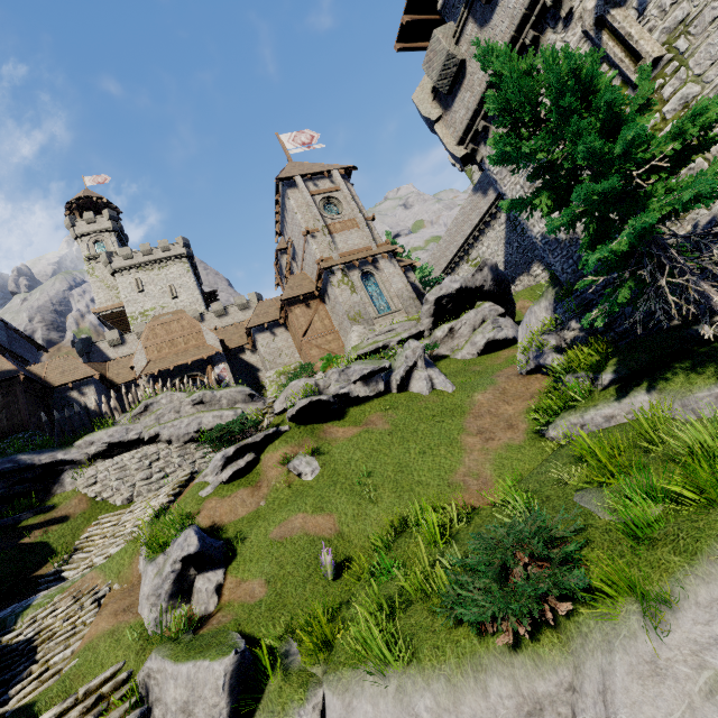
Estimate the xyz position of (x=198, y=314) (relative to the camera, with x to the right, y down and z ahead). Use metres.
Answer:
(-20.08, -5.53, 44.78)

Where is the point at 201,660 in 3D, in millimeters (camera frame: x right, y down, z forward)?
(-2778, 5310, 6328)

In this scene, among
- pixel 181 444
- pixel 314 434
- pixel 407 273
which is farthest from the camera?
pixel 407 273

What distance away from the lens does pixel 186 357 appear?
28.0m

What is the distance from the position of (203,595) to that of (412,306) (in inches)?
889

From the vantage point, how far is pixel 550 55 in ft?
27.6

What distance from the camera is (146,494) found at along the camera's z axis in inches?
672

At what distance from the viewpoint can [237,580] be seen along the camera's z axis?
9.15 metres

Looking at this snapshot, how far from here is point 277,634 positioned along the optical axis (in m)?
7.06

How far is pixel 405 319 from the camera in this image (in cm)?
2691

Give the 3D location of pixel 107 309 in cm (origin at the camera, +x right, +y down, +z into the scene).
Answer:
(-3560, -706, 5075)

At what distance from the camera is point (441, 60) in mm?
14211

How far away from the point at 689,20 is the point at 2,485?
27877 millimetres

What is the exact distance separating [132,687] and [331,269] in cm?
2447

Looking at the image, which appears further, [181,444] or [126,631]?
[181,444]

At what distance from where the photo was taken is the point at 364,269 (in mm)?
28062

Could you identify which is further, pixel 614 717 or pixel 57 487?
pixel 57 487

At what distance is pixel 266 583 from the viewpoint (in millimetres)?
8695

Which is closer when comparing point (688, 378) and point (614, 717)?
point (614, 717)

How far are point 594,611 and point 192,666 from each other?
6529mm

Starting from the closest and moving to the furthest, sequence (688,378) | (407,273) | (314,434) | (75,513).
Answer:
(688,378), (314,434), (75,513), (407,273)

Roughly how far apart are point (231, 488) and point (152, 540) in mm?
3140

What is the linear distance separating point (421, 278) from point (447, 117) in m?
20.3
